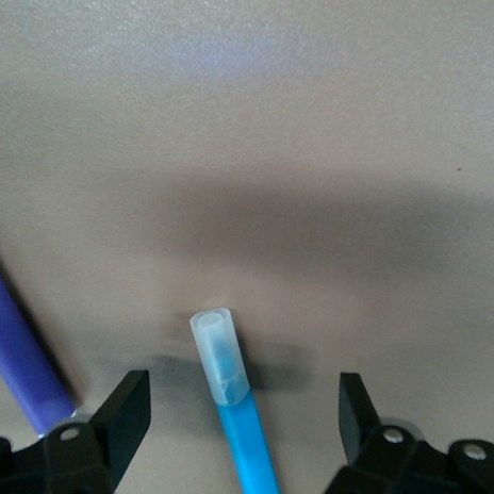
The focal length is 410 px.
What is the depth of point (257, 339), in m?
0.163
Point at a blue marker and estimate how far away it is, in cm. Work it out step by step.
Position in the image: (212, 326)
Edge pixels: (218, 408), (253, 399)
Size in pixels = √((253 - 218)² + (408 - 399)²) = 36 px
True size ≈ 1.4 cm
Depth = focal length × true size / size in pixels = 410 × 1.4 / 36 = 15.9 cm
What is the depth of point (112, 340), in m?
0.161
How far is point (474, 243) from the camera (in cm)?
15.4
